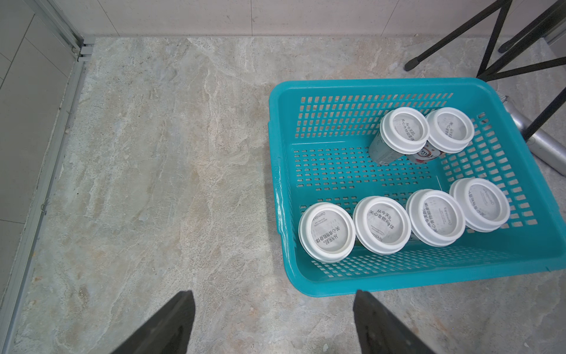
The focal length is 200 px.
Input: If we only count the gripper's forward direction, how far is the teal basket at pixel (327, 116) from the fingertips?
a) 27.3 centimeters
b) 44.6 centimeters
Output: a
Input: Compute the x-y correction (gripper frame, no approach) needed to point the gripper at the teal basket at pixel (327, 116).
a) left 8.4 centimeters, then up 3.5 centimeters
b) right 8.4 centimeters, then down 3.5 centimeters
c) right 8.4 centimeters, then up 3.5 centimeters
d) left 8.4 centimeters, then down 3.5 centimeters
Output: c
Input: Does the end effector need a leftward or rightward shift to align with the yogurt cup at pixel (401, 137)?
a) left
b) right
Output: b
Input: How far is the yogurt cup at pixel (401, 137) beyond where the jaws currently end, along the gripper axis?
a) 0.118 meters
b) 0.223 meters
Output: b
